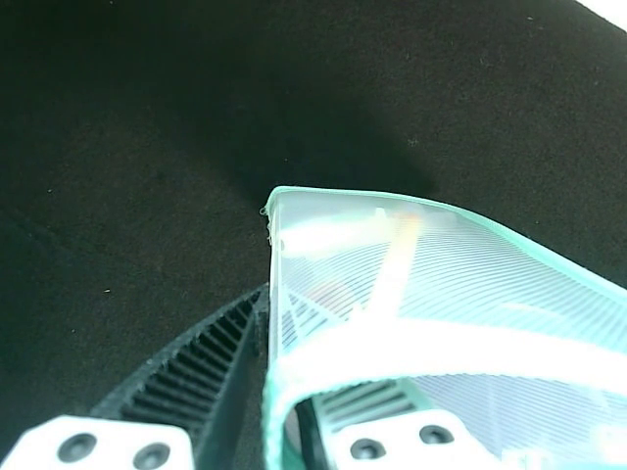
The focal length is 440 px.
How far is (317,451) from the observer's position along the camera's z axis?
0.257ft

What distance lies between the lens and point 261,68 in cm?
18.4

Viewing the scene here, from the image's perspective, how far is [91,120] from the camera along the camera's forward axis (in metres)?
0.184

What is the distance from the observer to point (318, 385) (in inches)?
3.36

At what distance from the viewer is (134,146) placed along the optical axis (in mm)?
187

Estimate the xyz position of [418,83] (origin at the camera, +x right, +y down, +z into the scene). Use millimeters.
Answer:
(49, -62, 191)

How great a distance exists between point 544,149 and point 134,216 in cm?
18.6

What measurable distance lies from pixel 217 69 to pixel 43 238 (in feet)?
0.344

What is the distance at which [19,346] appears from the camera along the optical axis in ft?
0.674

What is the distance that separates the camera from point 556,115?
0.200 metres

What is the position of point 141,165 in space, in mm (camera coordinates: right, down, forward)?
(-69, -27, 190)

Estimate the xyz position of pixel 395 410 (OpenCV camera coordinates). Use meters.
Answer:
(0.017, 0.034, 0.084)

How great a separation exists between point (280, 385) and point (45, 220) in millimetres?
154

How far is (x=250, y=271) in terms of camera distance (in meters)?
0.205

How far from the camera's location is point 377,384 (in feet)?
0.291

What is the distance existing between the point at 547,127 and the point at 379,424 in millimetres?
176

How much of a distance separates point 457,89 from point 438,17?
30mm
